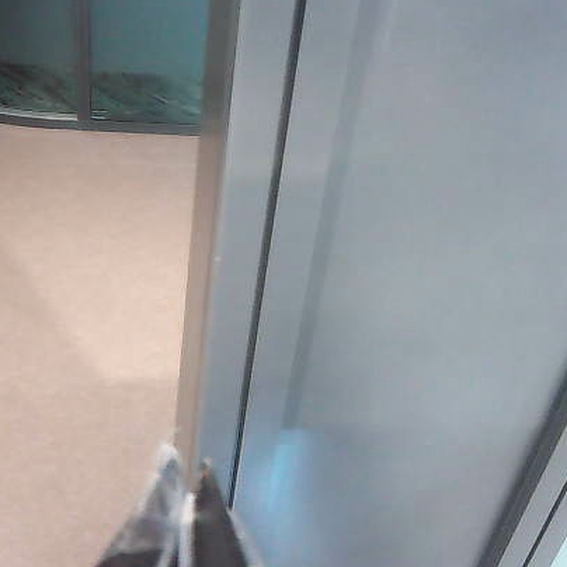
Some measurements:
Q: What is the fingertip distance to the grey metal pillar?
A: approx. 28.9 centimeters
